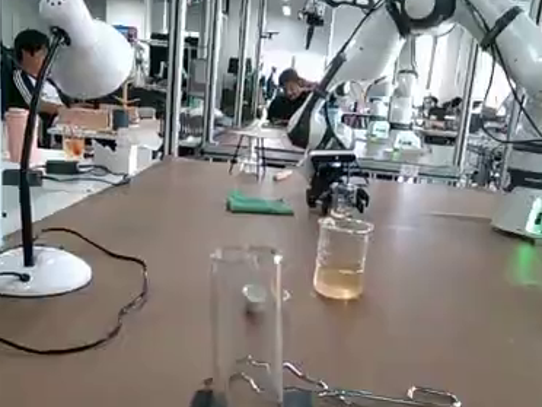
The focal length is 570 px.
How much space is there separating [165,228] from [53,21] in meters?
0.46

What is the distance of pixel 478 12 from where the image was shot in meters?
1.26

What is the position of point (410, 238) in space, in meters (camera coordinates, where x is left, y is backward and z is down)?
(-0.285, -1.150, 0.073)

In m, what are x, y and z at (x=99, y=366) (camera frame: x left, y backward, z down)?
(0.160, -0.524, 0.153)

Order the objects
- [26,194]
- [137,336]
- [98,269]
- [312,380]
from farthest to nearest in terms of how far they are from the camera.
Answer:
1. [98,269]
2. [26,194]
3. [137,336]
4. [312,380]

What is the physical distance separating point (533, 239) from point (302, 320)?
775 millimetres

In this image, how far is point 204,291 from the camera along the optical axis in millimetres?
751

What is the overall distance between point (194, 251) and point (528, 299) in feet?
1.71

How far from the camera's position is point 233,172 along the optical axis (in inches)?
70.25

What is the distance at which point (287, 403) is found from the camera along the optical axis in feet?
0.45

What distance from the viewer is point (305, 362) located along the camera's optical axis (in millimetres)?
569

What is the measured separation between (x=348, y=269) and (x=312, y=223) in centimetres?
44.3

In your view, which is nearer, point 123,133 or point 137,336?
point 137,336

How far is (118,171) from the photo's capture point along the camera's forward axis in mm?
1640

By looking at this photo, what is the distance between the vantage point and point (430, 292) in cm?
82.5

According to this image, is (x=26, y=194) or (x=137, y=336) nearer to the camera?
(x=137, y=336)

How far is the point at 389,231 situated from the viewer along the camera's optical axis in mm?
1195
